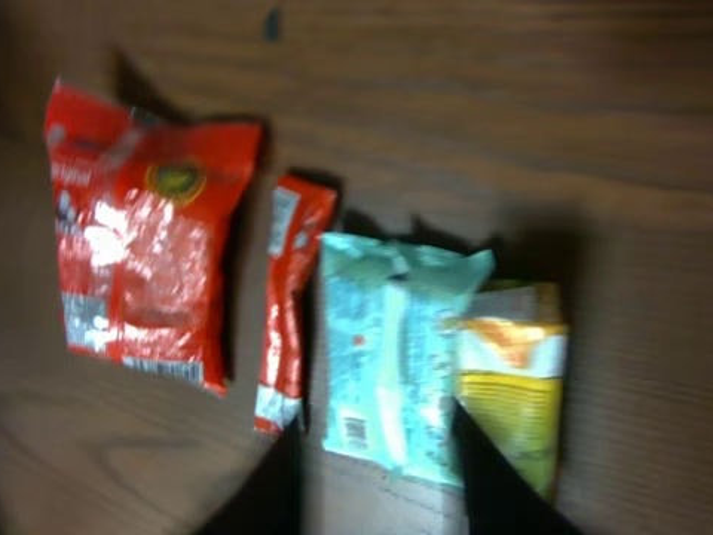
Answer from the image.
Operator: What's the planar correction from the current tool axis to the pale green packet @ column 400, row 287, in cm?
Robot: right 1.4 centimeters; down 2.9 centimeters
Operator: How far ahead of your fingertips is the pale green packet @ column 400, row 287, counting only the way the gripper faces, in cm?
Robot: 12.3 centimeters
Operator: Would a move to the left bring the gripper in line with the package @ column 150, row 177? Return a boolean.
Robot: true
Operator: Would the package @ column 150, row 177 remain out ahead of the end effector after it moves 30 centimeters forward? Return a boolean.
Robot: false
